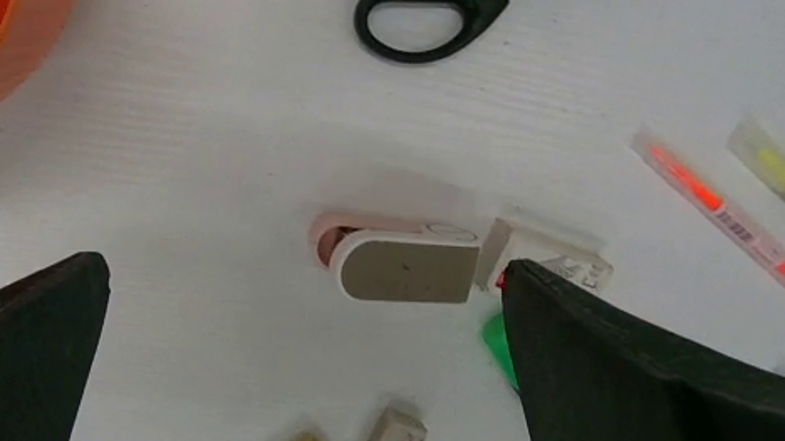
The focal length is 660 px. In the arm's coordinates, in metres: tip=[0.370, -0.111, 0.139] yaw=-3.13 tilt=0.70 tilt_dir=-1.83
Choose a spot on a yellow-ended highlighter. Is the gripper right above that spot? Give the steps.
Yellow-ended highlighter: pixel (752, 143)
Spot straight below the gripper: (247, 175)
Error right in the picture ≈ 0.228 m
Error up in the picture ≈ 0.009 m
Picture right, in the arm's axes = (cos(yaw), sin(yaw)) = (cos(-3.13), sin(-3.13)) = (-1.000, -0.012)
Picture up, in the arm's axes = (-sin(yaw), cos(yaw)) = (0.012, -1.000)
Move = error right × picture right + error up × picture up = 0.228 × (-1.000, -0.012) + 0.009 × (0.012, -1.000) = (-0.228, -0.012) m
Target = tip + move = (0.370, -0.111) + (-0.228, -0.012) = (0.142, -0.123) m
Length of the move = √((-0.228)² + (-0.012)²) = 0.228 m
Lined up (within 0.02 m)? 0.228 ≥ 0.02, so no
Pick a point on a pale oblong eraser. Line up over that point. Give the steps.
Pale oblong eraser: pixel (396, 440)
Spot straight below the gripper: (247, 175)
Error right in the picture ≈ 0.063 m
Error up in the picture ≈ -0.121 m
Picture right, in the arm's axes = (cos(yaw), sin(yaw)) = (cos(-3.13), sin(-3.13)) = (-1.000, -0.012)
Picture up, in the arm's axes = (-sin(yaw), cos(yaw)) = (0.012, -1.000)
Move = error right × picture right + error up × picture up = 0.063 × (-1.000, -0.012) + (-0.121) × (0.012, -1.000) = (-0.064, 0.120) m
Target = tip + move = (0.370, -0.111) + (-0.064, 0.120) = (0.306, 0.009) m
Length of the move = √((-0.064)² + 0.120²) = 0.136 m
Lined up before moving (within 0.02 m)? 0.136 ≥ 0.02, so no
